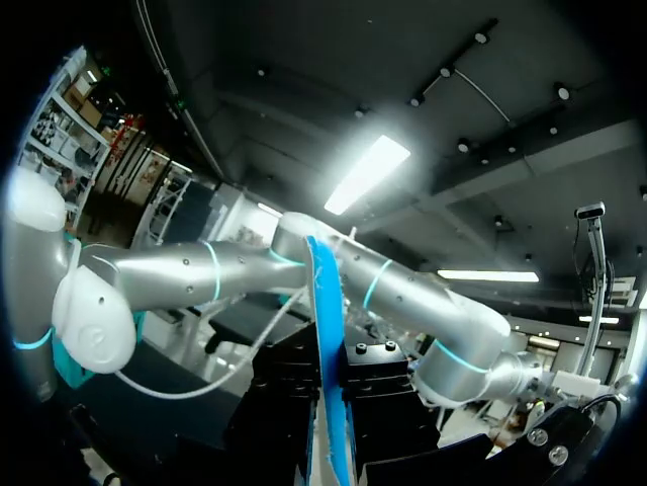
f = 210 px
Q1. Judging by depth only, is pixel (227, 191) nearer to the viewer than pixel (504, 168)?
A) Yes
B) No
A1. B)

Q2. Please report the distance between the lens and pixel (467, 131).
A) 1.50 metres
B) 2.49 metres
A2. A)

Q3. How much distance separates the camera from pixel (237, 204)?
A) 2.23 metres
B) 0.53 metres
C) 4.56 metres
D) 1.09 metres
A3. C)

Q4. how far away is pixel (456, 152) from the camera in this shot
A) 0.49 metres
B) 1.81 metres
C) 0.94 metres
D) 3.49 metres
A4. B)

Q5. Which is further off, pixel (477, 242) or pixel (475, 249)?
A) pixel (475, 249)
B) pixel (477, 242)
A5. A)

